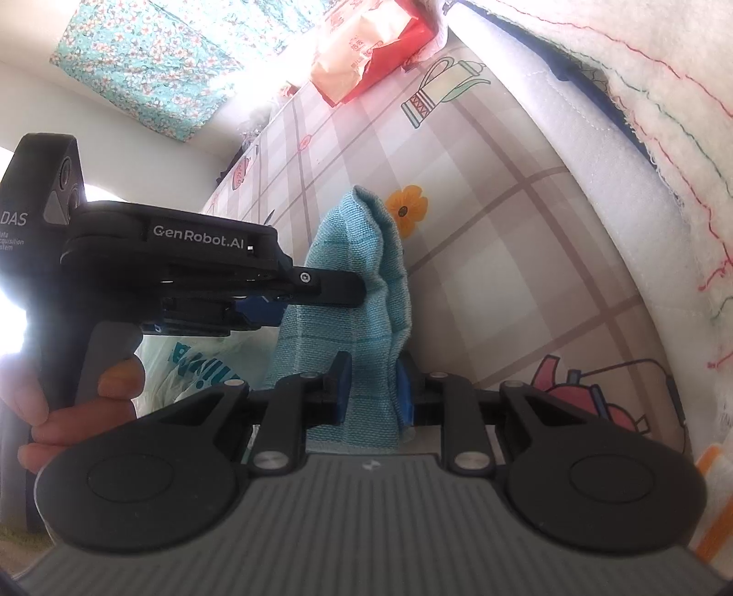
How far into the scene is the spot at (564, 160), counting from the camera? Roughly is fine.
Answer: About 13 centimeters.
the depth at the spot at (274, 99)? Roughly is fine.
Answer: That's 163 centimeters.
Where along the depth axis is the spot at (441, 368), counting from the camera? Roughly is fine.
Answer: Roughly 15 centimeters from the viewpoint.
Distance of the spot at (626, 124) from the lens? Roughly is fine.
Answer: Somewhere near 9 centimeters.
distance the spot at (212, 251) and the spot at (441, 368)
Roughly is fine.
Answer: I get 11 centimeters.
